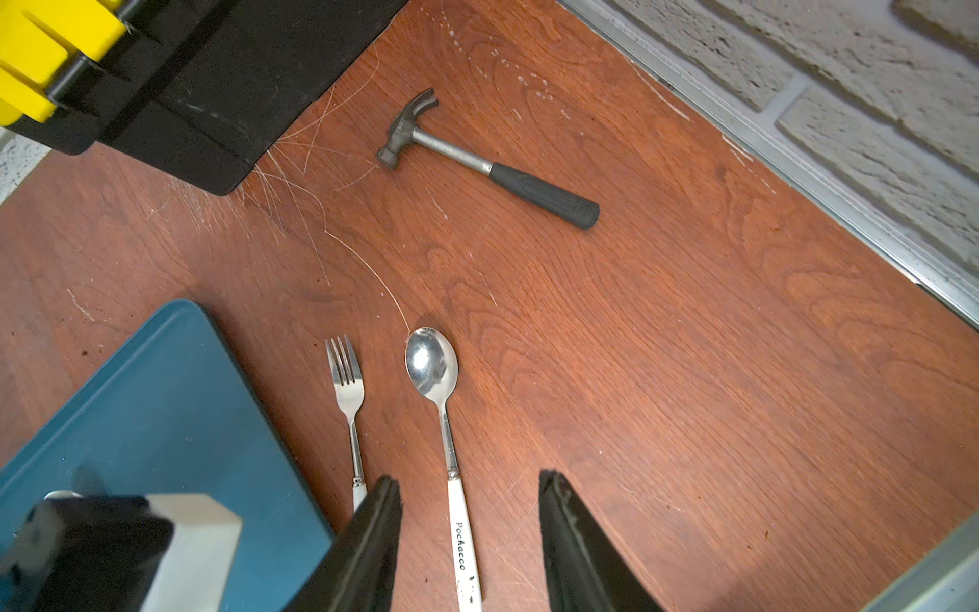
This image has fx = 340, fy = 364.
[INFO] side offset from the jaws to the spoon located at (x=430, y=355): Left by 3.3 cm
[INFO] the spoon located at (x=430, y=355) forward offset from the gripper tips along the gripper's pointing direction: 13.1 cm
[INFO] the blue tray located at (x=164, y=426) left/right of gripper: Left
[INFO] depth at the blue tray located at (x=164, y=426): 28.2 cm
